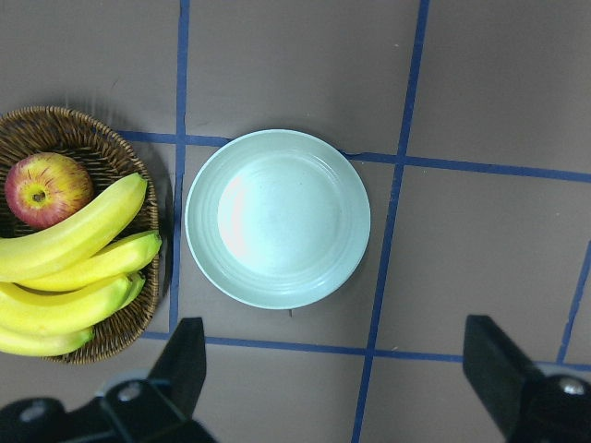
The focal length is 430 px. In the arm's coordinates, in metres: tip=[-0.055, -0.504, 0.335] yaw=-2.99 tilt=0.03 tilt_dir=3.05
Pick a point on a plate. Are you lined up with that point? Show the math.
Plate: at (278, 223)
Where the gripper would land: (310, 193)
Error right in the picture ~ -0.036 m
Error up in the picture ~ -0.033 m
Picture right, in the arm's axes = (cos(yaw), sin(yaw)) = (cos(-2.99), sin(-2.99)) = (-0.989, -0.151)
Picture up, in the arm's axes = (-sin(yaw), cos(yaw)) = (0.151, -0.989)
Move = error right * picture right + error up * picture up = -0.036 * (-0.989, -0.151) + (-0.033) * (0.151, -0.989) = (0.031, 0.038) m
Target = tip + move = (-0.055, -0.504) + (0.031, 0.038) = (-0.024, -0.466) m
Length of the move = sqrt(0.031**2 + 0.038**2) = 0.049 m
Lined up (within 0.02 m)? 0.049 >= 0.02, so no
